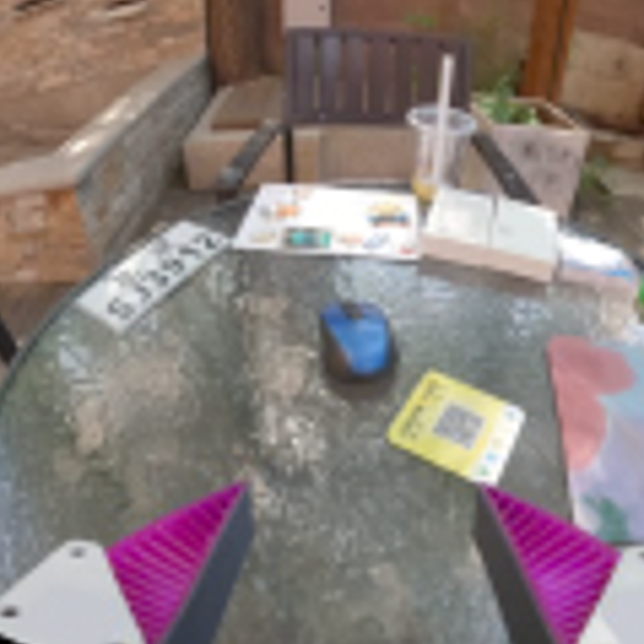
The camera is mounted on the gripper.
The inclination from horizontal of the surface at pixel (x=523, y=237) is 1 deg.
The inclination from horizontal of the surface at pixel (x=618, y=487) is 1 deg.
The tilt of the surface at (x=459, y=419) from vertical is 87 deg.
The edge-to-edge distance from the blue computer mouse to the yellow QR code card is 24 mm.
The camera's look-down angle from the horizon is 43 deg.
